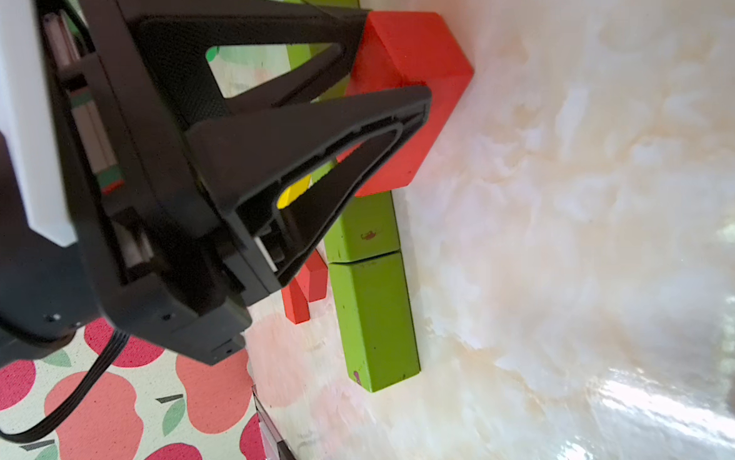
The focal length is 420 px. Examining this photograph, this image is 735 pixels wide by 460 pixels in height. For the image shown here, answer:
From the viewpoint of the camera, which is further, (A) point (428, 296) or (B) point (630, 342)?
(A) point (428, 296)

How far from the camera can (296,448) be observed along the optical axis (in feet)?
1.720

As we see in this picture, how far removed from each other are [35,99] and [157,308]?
4.0cm

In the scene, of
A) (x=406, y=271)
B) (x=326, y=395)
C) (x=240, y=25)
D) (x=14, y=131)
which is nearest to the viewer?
(x=14, y=131)

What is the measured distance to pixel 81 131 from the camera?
9.8 cm

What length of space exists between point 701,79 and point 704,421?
0.244 feet

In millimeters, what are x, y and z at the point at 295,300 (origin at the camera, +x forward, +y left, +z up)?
(364, 64, -58)

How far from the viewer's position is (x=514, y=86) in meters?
0.137

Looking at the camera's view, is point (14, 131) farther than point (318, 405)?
No

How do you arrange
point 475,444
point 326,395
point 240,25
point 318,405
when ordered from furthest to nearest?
point 318,405 > point 326,395 > point 475,444 > point 240,25

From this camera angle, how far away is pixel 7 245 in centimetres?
9.7

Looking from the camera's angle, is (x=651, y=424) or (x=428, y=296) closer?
(x=651, y=424)

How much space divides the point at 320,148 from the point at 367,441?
0.826ft

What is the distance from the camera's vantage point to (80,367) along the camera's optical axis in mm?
691

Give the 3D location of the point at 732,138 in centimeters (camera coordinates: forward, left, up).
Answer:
(9.0, -7.6, 1.7)

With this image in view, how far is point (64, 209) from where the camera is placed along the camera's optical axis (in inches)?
3.33

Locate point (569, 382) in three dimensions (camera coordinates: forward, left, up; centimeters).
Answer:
(13.4, -6.5, -4.7)

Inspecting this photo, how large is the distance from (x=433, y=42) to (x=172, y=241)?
0.345 ft

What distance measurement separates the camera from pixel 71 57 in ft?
0.377

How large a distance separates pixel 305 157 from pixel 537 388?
109 millimetres

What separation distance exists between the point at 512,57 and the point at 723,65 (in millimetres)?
57

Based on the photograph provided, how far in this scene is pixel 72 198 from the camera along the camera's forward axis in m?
0.089

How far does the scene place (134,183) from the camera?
0.093 metres
